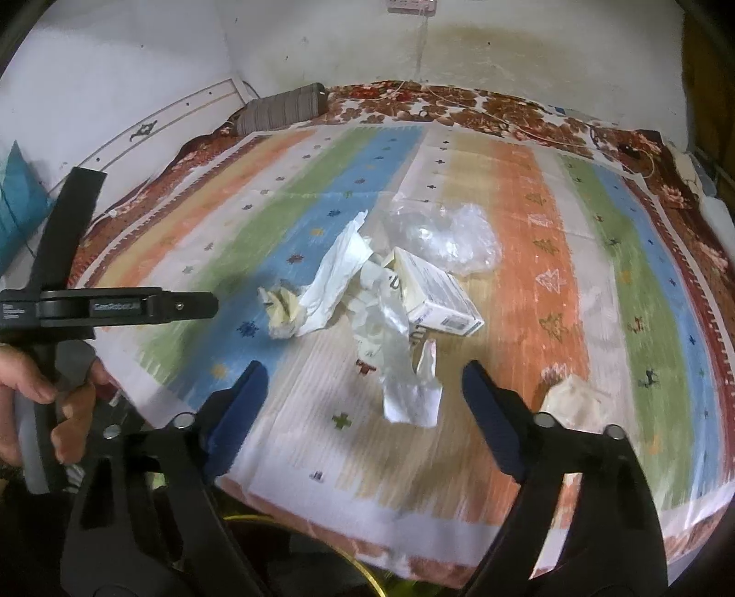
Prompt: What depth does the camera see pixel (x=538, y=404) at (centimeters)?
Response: 20.6

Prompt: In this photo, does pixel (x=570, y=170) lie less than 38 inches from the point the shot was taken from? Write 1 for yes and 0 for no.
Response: 1

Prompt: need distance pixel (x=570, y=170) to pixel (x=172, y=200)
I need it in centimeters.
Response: 103.5

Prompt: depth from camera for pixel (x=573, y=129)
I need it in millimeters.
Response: 609

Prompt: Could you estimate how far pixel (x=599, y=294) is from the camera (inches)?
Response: 10.8

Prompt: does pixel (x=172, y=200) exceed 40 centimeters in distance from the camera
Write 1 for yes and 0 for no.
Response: 1

